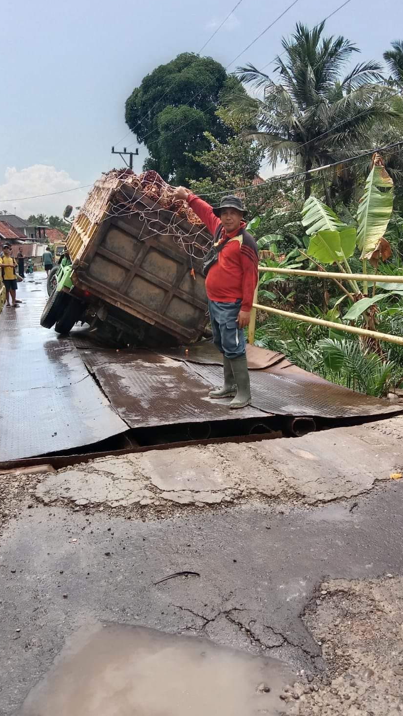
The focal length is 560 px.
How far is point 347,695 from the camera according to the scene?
1816 mm

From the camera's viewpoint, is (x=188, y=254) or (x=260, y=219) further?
(x=260, y=219)

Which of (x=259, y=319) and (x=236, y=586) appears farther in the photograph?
(x=259, y=319)

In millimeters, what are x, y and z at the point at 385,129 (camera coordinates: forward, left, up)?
(21147, -6959, 8630)

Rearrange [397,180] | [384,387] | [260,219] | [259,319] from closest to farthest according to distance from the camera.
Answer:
[384,387] < [259,319] < [260,219] < [397,180]

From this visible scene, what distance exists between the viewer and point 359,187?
72.3 ft

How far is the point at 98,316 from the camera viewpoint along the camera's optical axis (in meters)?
7.74

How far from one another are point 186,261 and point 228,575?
540cm

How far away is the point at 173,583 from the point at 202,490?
0.83 metres

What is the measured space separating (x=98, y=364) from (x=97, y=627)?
14.8ft

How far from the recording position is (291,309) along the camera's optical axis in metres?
12.9

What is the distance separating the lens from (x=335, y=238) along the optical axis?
21.8 ft

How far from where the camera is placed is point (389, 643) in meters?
2.04

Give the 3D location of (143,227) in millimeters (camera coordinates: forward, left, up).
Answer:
(7067, 734, 1656)

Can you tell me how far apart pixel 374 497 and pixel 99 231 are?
5090 mm

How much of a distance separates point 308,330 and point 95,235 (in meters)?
3.47

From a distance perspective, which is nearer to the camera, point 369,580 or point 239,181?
point 369,580

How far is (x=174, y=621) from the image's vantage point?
216 centimetres

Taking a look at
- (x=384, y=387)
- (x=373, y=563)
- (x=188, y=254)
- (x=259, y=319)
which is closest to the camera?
(x=373, y=563)

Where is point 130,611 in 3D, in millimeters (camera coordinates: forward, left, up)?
(2209, 279, -994)

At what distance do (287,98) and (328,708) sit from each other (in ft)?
73.7

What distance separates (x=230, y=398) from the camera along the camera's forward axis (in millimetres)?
4871

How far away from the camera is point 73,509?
117 inches
